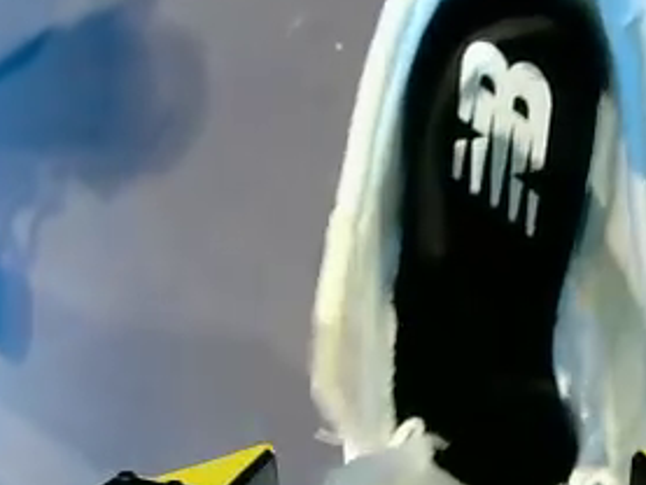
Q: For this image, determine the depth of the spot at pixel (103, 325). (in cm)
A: 26.8
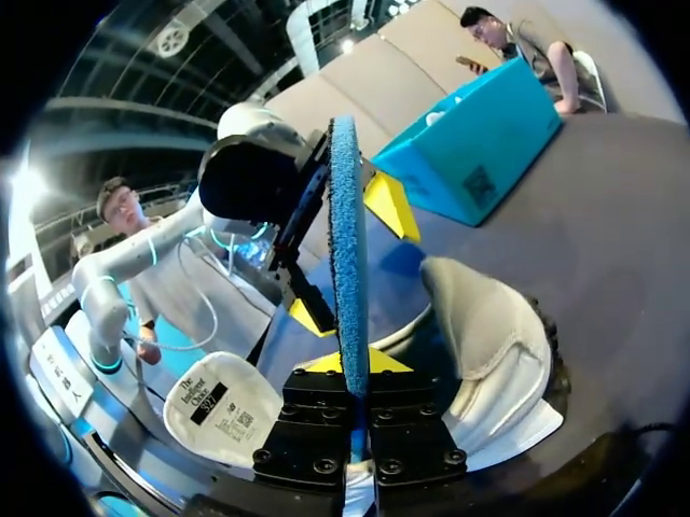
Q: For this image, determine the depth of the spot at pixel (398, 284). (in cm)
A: 33.4
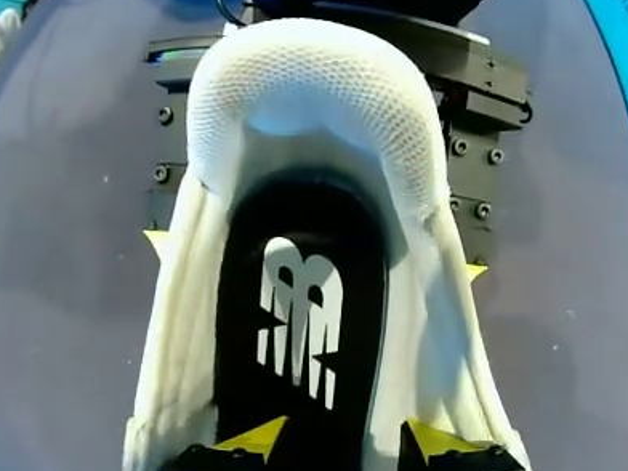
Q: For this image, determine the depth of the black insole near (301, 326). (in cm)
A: 11.3
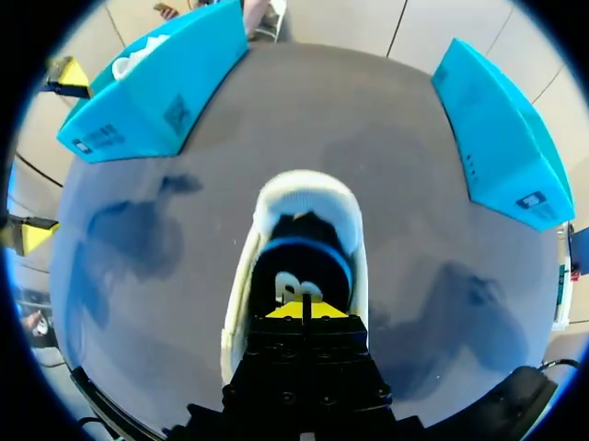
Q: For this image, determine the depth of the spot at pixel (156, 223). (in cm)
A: 18.4
